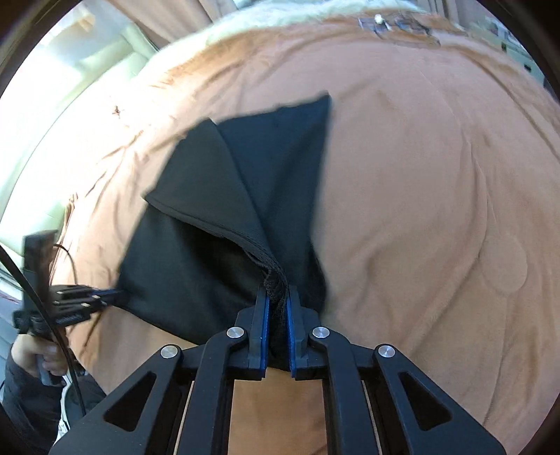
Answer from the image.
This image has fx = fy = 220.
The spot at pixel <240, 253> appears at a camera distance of 17.4 cm.
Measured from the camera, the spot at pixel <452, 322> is 9.9 cm away.
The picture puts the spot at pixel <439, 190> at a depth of 14.2 cm.
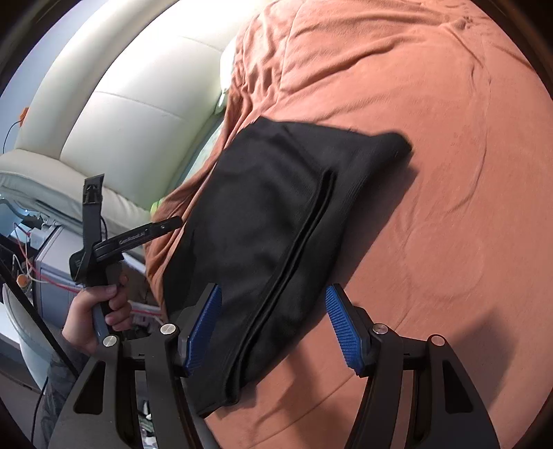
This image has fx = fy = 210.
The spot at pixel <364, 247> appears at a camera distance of 15.1 cm.
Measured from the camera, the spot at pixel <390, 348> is 6.1 cm away.
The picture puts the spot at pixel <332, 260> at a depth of 15.4 cm.
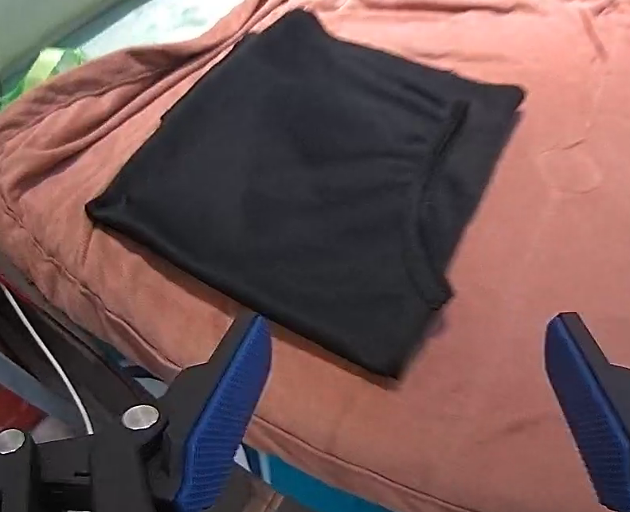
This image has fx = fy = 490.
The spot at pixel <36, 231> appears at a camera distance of 32.9 cm.
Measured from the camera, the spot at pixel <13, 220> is 33.5 cm away.
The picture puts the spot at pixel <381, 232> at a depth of 30.5 cm.
